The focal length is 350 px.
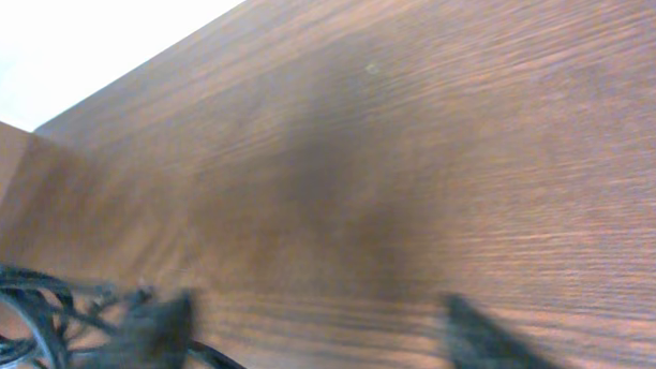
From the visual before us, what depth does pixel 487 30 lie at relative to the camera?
0.25 metres

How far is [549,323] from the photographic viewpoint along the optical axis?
0.17 m

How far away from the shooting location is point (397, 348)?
0.21 metres

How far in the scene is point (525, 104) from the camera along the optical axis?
21.7cm

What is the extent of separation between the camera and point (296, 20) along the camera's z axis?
0.39 m

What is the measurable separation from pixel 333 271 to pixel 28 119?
2.930 feet

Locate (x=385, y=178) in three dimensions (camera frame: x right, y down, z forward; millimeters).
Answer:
(42, -4, 254)

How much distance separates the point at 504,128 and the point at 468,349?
0.595ft

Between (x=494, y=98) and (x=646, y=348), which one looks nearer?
(x=646, y=348)

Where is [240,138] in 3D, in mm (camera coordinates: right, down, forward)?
(-92, -48, 366)

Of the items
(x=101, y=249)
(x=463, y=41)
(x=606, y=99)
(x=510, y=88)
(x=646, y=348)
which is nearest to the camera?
(x=646, y=348)

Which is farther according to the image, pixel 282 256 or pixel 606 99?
pixel 282 256

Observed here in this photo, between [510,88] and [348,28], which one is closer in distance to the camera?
[510,88]

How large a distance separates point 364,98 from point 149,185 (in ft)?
0.99

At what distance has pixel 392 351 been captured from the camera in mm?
208

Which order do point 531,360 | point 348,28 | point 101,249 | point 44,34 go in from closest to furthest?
1. point 531,360
2. point 348,28
3. point 101,249
4. point 44,34

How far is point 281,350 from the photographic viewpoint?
0.25m

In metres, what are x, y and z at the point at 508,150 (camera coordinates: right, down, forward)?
(0.110, -0.021, 0.213)

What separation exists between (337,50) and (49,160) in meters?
0.68

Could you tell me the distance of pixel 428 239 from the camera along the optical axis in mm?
221

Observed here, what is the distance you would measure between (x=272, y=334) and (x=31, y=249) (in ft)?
1.84

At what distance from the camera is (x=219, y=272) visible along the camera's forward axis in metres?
0.31

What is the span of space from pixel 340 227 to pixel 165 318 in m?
0.19
